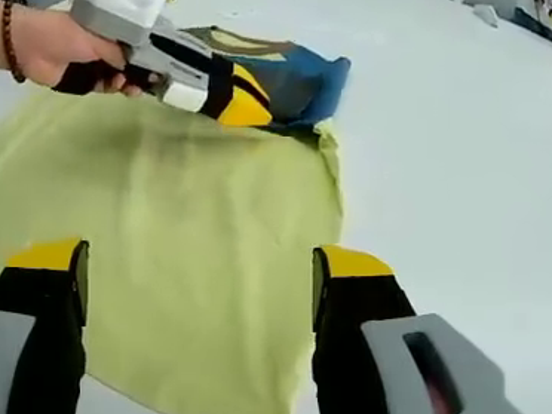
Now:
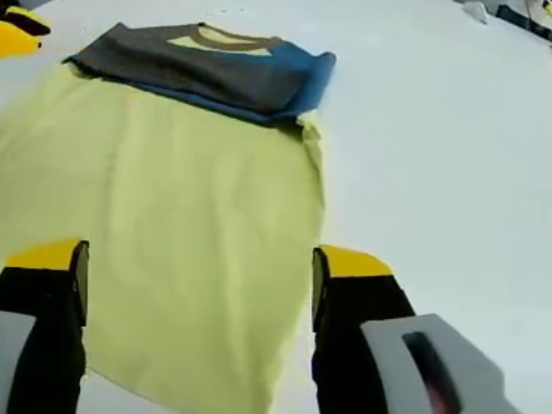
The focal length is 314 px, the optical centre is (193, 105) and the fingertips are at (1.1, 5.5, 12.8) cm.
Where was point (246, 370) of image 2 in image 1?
[264, 383]
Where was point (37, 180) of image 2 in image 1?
[48, 183]
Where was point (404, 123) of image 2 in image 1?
[418, 129]
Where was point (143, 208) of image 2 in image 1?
[157, 214]
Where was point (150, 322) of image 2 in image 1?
[166, 332]
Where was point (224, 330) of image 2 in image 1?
[241, 340]
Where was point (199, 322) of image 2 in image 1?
[215, 333]
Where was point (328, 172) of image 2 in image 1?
[343, 181]
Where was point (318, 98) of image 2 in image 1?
[333, 106]
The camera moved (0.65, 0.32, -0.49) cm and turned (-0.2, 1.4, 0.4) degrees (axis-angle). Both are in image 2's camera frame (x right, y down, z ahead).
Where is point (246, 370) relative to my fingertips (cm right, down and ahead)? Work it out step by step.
In image 1: (264, 383)
Lens distortion: too large to triangulate
Depth by eye ≈ 11.9 cm
Right of the camera ≈ 2.8 cm
Down from the camera ≈ 14.0 cm
From the fingertips = (right, down, depth) - fingertips = (2.8, 14.0, 11.9) - (1.1, 5.5, 12.8) = (1.7, 8.5, -0.9) cm
If I closed now, would that point be between the fingertips? no
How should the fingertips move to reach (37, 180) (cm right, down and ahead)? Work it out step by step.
In image 1: (48, 183)
Lens distortion: too large to triangulate
Depth by eye ≈ 24.0 cm
Right of the camera ≈ -13.4 cm
Down from the camera ≈ 6.4 cm
From the fingertips = (right, down, depth) - fingertips = (-13.4, 6.4, 24.0) - (1.1, 5.5, 12.8) = (-14.5, 0.9, 11.2) cm
If I closed now, would that point be between the fingertips? no
